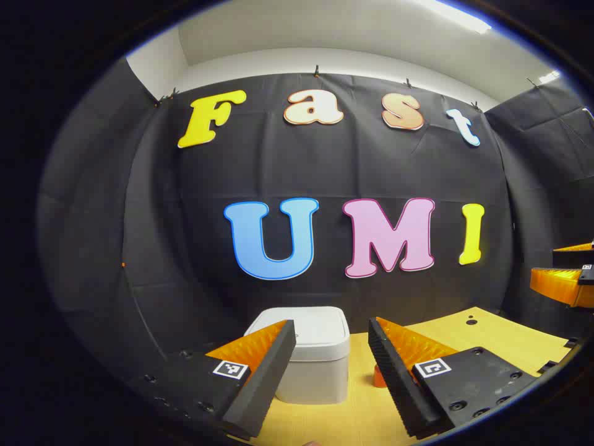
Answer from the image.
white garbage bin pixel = (313,355)
